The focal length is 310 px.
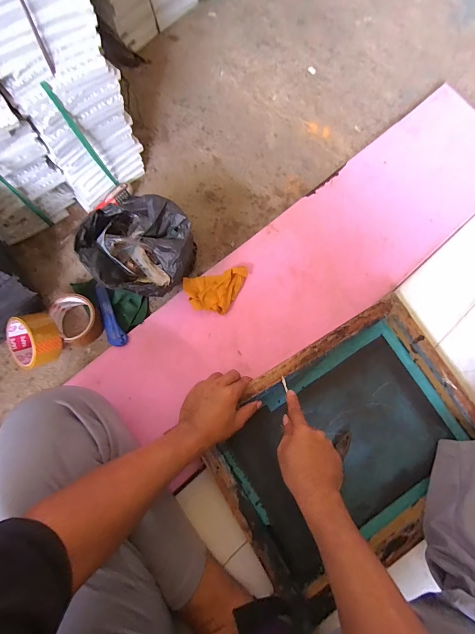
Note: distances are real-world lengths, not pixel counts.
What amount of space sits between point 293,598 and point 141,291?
0.520 meters

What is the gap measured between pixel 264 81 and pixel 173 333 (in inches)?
25.04

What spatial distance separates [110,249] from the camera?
1.684 feet

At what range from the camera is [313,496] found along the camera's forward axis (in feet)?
1.329

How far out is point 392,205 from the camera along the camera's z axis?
67.8cm

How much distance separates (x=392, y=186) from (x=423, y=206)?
7.9 centimetres

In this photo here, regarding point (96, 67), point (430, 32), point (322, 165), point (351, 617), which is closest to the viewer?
point (351, 617)

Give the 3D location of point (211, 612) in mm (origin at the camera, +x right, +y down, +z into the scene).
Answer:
(-37, 413, 441)

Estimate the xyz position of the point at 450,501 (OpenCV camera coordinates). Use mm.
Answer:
(319, 276, 471)

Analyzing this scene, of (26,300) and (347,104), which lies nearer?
(26,300)

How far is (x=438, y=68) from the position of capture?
770mm

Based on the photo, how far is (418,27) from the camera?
0.787m

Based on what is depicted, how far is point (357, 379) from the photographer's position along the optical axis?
588mm

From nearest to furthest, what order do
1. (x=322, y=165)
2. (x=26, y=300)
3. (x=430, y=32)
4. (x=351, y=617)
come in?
(x=351, y=617) → (x=26, y=300) → (x=322, y=165) → (x=430, y=32)

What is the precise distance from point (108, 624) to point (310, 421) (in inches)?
15.21

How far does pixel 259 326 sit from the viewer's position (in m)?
0.608

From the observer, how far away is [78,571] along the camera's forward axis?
0.296 metres

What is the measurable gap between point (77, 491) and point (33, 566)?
0.078m

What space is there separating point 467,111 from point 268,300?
64.6cm

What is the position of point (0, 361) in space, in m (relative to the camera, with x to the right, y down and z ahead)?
(-0.433, 0.082, 0.575)

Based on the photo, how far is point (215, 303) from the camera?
1.947ft

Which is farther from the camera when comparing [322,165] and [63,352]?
[322,165]

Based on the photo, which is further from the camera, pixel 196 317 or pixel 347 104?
pixel 347 104
